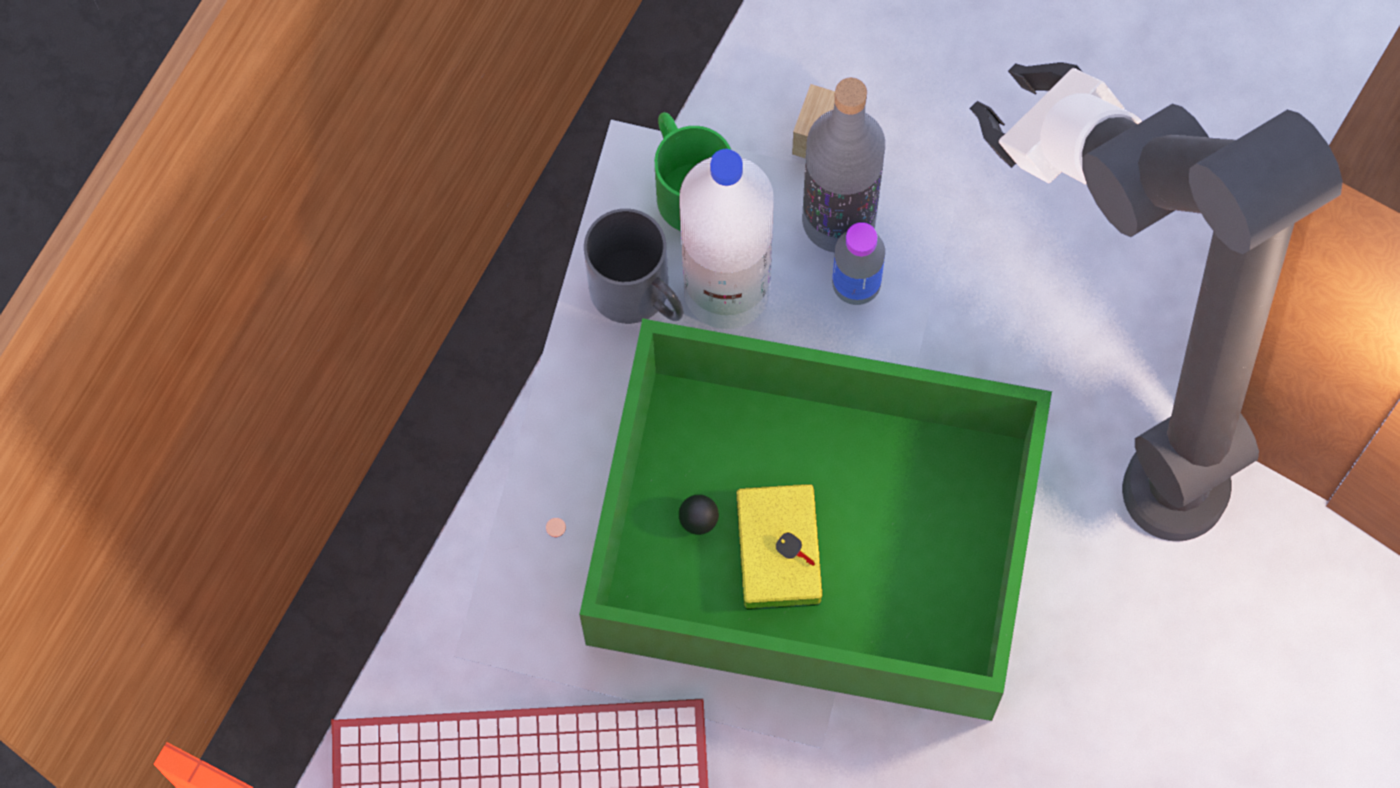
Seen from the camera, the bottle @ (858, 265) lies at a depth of 271cm.
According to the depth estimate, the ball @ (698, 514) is 269cm from the camera.
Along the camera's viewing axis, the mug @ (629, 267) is 281cm out.
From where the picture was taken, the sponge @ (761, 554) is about 268cm away.
